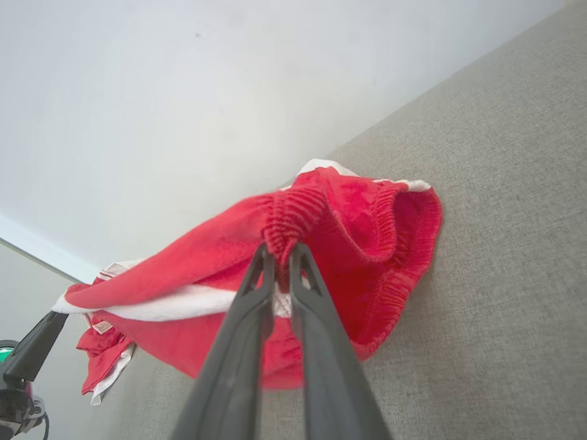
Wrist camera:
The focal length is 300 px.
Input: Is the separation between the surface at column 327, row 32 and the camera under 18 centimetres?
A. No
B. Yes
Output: A.
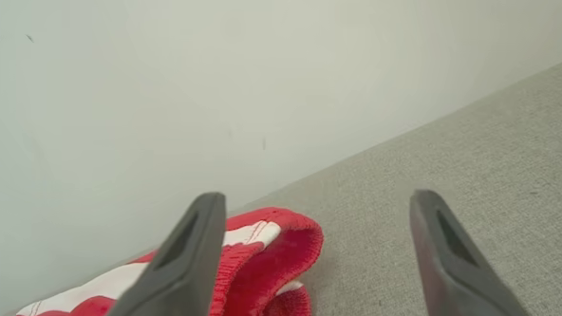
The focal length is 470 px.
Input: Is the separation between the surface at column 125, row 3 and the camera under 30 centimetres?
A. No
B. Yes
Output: A.
